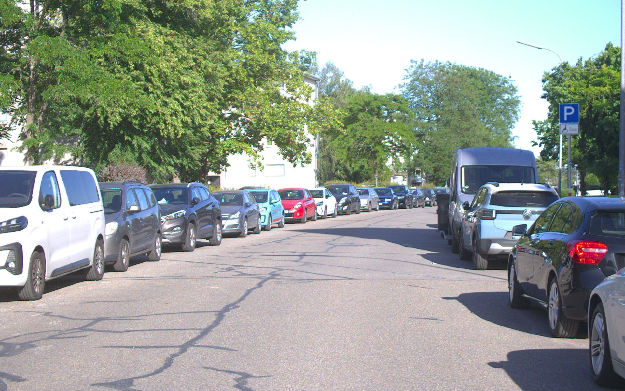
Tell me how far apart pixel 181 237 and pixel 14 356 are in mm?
15890

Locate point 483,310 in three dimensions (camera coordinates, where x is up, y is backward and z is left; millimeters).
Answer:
(-1441, -13599, -2115)

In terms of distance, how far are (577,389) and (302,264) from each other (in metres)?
12.7

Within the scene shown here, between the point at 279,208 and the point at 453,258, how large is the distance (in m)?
17.1

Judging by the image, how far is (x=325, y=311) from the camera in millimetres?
13179

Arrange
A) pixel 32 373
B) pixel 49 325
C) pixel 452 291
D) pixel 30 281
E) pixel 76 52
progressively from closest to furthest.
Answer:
pixel 32 373 → pixel 49 325 → pixel 30 281 → pixel 452 291 → pixel 76 52

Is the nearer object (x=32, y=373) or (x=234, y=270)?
(x=32, y=373)

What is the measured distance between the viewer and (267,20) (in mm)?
66609

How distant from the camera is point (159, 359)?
31.9 feet

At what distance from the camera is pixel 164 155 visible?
55.3 meters

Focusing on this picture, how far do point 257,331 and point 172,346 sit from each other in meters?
1.38

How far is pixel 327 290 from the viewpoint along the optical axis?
15.8 metres

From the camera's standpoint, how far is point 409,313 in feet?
43.2

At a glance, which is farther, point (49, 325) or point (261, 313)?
point (261, 313)

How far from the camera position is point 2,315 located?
43.7 ft

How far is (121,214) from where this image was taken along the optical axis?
20398mm

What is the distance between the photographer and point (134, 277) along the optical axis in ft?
61.2

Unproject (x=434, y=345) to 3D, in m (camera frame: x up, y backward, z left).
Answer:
(-1.46, -10.68, -1.19)

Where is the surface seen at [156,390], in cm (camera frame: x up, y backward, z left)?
(-145, -816, 113)

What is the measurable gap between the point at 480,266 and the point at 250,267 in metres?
4.31

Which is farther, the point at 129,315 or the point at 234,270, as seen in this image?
the point at 234,270

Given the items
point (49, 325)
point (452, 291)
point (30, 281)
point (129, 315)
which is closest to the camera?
point (49, 325)

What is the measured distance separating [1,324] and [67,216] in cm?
388
